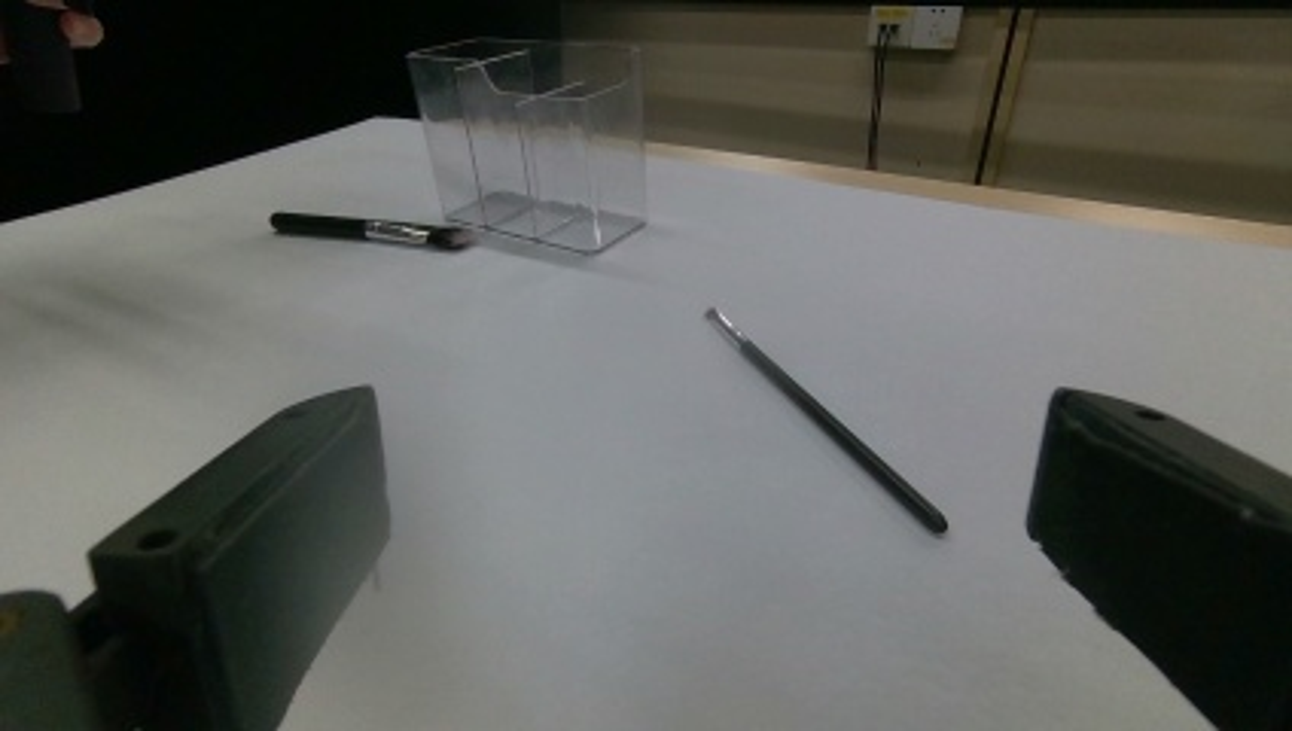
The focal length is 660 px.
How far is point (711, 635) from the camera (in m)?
0.173
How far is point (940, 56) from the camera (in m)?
1.318
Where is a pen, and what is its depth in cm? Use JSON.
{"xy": [863, 455], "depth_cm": 22.0}
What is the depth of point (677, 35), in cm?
154.6
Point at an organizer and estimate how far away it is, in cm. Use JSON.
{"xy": [525, 102], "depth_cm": 33.8}
